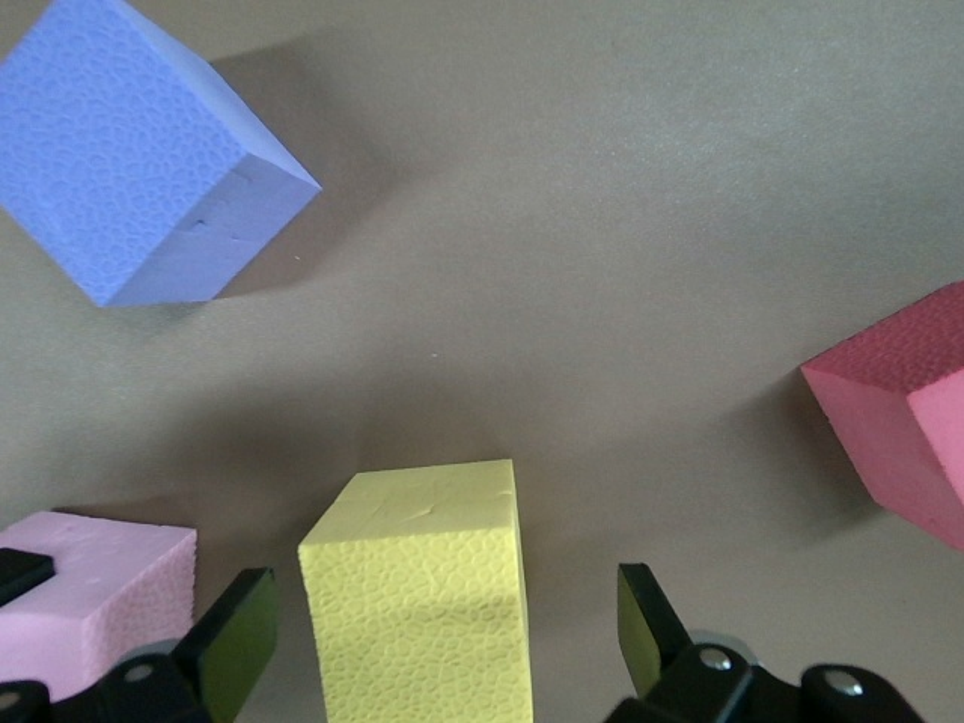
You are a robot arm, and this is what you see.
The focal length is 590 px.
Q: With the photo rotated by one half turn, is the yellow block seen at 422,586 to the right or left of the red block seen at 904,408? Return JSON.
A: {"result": "right"}
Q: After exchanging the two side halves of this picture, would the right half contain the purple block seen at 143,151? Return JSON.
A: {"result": "yes"}
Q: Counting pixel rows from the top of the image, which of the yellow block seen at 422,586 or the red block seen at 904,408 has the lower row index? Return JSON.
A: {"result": "the red block"}
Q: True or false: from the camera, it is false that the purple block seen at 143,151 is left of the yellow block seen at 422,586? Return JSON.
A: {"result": "false"}
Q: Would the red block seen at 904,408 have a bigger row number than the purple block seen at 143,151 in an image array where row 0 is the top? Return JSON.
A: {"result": "yes"}
